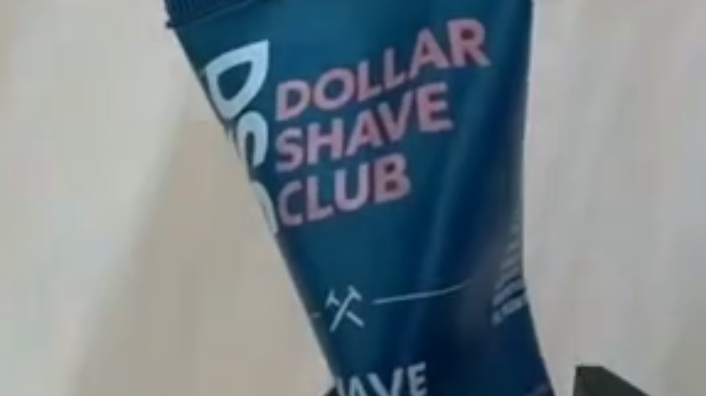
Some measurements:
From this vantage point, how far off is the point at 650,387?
About 0.176 m from the camera.
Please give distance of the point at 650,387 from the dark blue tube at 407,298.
0.125 m or so.
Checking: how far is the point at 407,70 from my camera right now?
It's roughly 0.074 m from the lens.
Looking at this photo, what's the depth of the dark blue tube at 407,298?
Roughly 0.074 m.
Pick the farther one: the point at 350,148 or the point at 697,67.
The point at 697,67 is further.
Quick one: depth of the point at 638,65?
I'd say 0.208 m.
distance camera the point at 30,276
Around 0.195 m.
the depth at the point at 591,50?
Estimated at 0.211 m.
